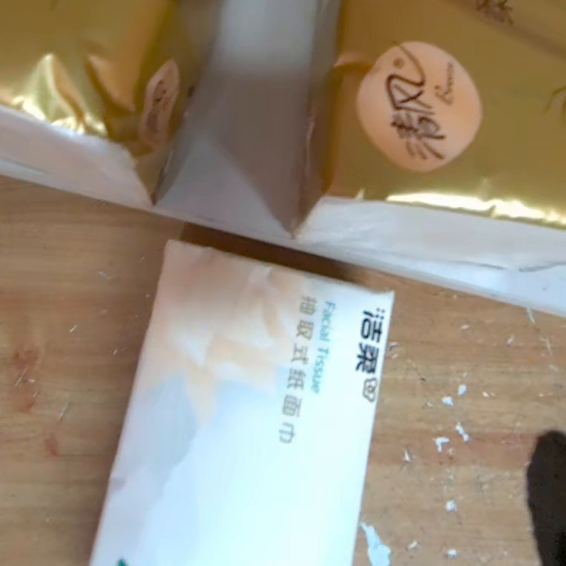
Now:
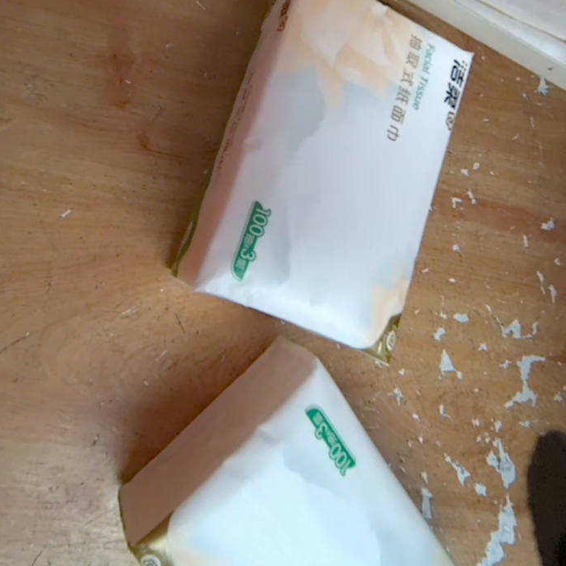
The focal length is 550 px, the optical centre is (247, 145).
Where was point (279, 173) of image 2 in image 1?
[146, 516]
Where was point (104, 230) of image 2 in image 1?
[13, 561]
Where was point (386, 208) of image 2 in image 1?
[288, 534]
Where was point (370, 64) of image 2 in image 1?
[250, 350]
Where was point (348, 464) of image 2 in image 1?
out of view
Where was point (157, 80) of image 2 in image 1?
[62, 371]
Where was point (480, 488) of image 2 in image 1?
out of view
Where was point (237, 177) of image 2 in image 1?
[101, 526]
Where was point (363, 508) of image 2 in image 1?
out of view
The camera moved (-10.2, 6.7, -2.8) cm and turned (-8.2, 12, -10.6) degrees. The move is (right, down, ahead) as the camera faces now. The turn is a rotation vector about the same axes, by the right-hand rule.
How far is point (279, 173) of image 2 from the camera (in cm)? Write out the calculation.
In image 1: (146, 516)
Lens distortion: small, but non-square pixels can throw off triangulation
Estimated depth ≈ 21.0 cm
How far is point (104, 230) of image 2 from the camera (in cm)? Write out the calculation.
In image 1: (13, 561)
Lens distortion: small, but non-square pixels can throw off triangulation
Estimated depth ≈ 24.1 cm
